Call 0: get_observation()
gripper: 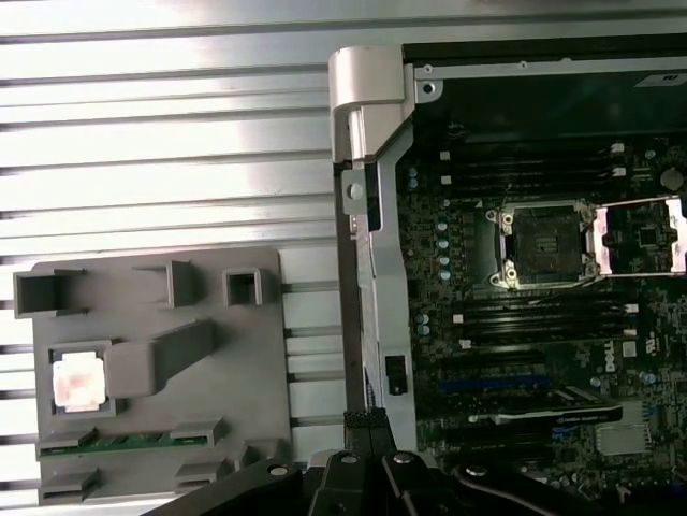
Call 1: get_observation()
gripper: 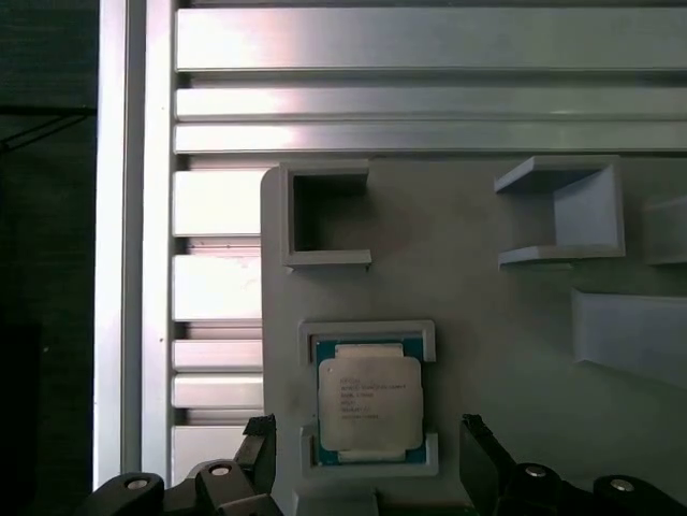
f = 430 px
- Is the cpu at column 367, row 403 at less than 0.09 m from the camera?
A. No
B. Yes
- A
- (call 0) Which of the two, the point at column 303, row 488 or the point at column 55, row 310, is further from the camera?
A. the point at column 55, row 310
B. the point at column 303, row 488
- A
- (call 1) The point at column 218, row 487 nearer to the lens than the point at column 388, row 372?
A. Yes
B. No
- A
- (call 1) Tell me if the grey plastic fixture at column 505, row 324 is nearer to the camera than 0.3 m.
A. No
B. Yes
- B
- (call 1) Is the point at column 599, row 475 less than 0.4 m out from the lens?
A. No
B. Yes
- B
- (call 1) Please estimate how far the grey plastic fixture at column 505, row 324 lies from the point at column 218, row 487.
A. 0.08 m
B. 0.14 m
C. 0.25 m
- B
